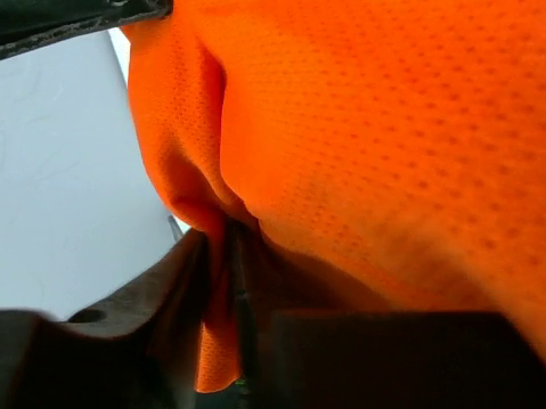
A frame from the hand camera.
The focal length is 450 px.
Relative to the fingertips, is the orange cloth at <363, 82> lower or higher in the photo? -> higher
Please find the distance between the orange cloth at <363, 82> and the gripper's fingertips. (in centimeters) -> about 9.4 centimeters
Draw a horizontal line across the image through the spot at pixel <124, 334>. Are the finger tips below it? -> no
